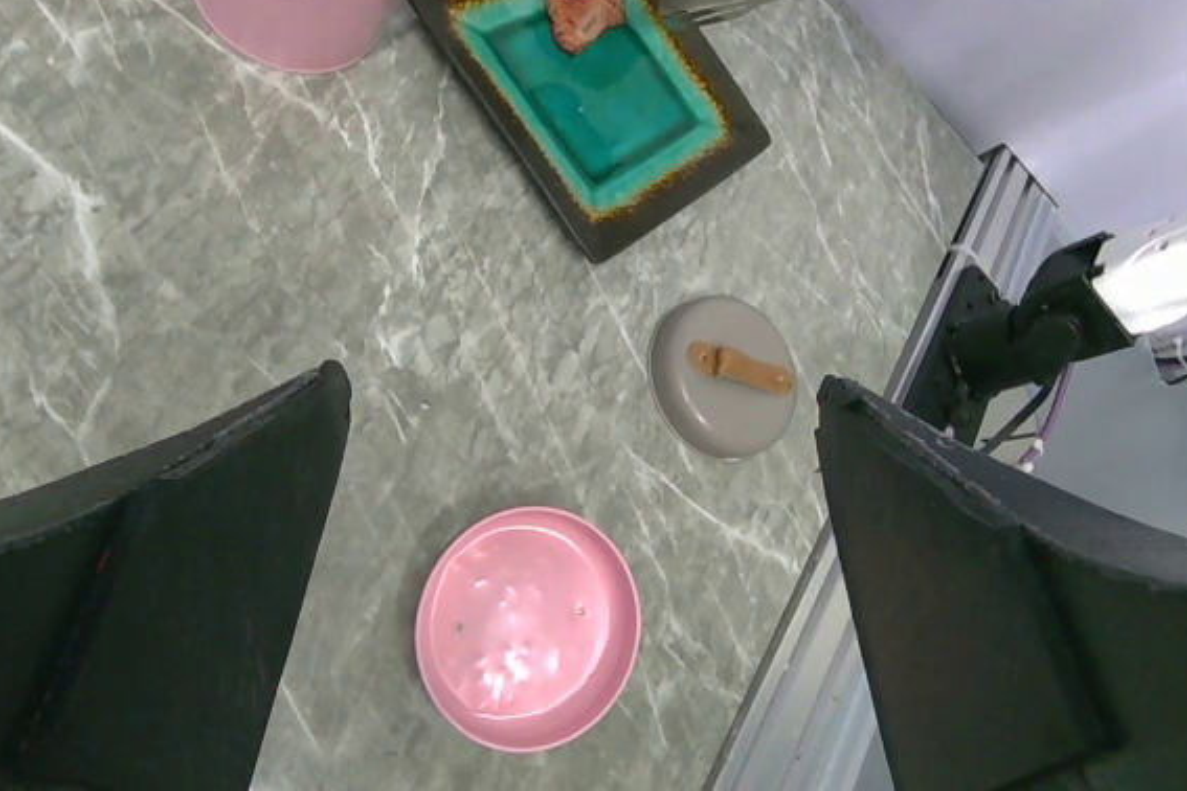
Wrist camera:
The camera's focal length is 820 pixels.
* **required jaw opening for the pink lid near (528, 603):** 111 mm
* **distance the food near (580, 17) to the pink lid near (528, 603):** 379 mm
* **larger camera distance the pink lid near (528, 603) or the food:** The food
